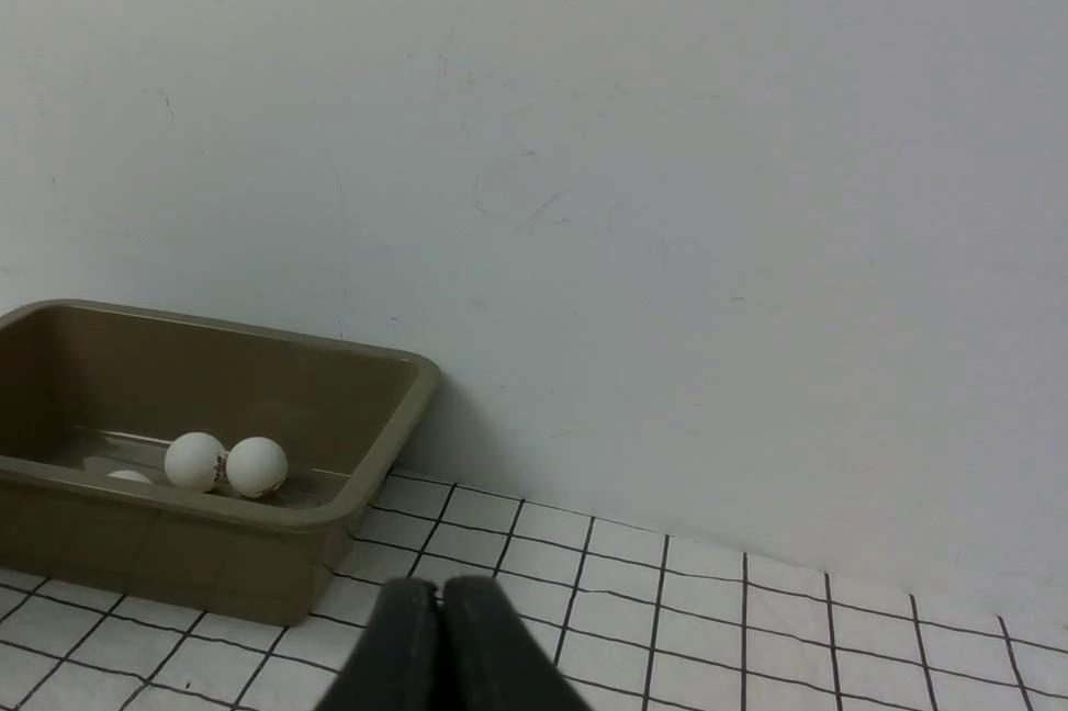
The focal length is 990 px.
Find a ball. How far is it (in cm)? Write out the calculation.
Location: (257, 462)
Edge pixels: (235, 446), (278, 488)
Apparent size = √((278 - 235)² + (488 - 446)²) = 60 px
Physical size ≈ 3.9 cm
Depth = focal length · physical size / apparent size = 990 · 3.9 / 60 = 64.3 cm
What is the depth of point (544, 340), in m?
0.633
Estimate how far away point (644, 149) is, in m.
0.563
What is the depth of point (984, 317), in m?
0.532
